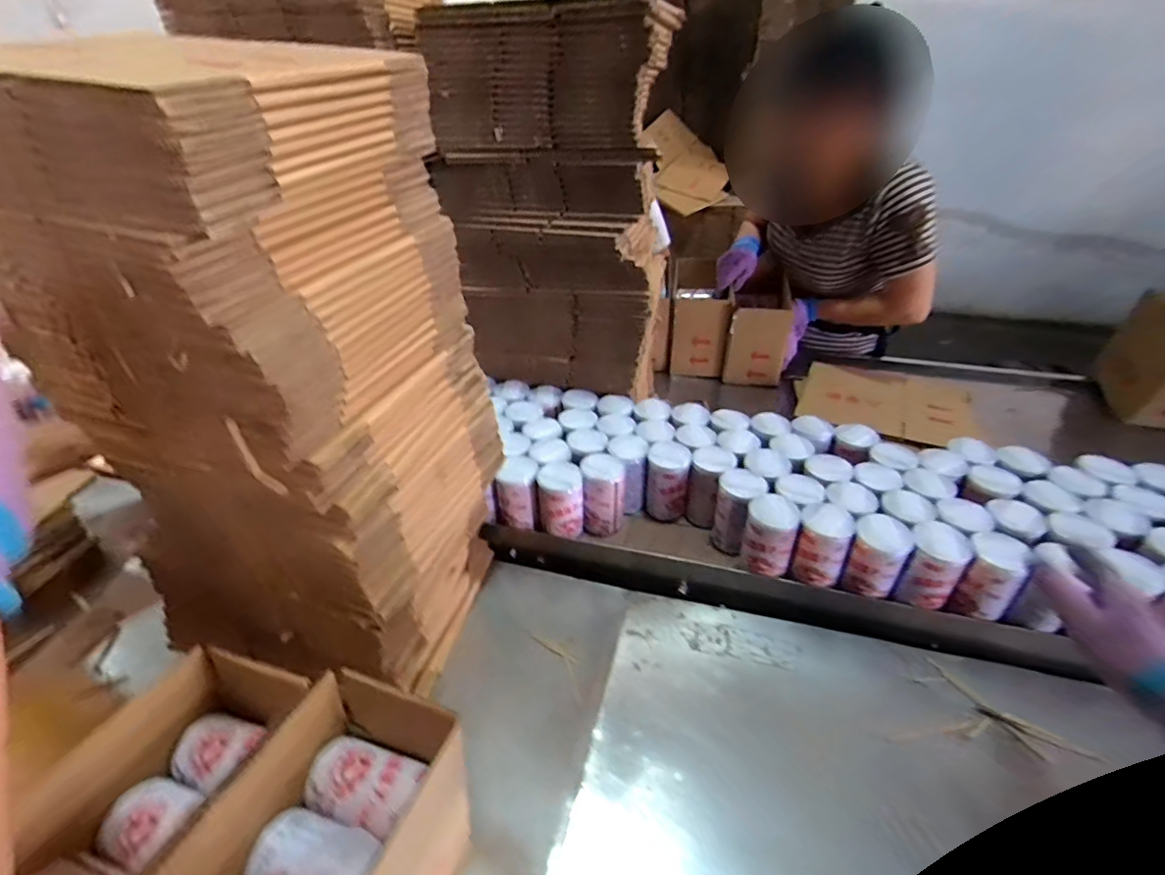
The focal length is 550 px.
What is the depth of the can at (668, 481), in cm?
87.4
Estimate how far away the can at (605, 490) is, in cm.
84.4
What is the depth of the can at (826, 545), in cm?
72.7
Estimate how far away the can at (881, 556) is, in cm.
70.4
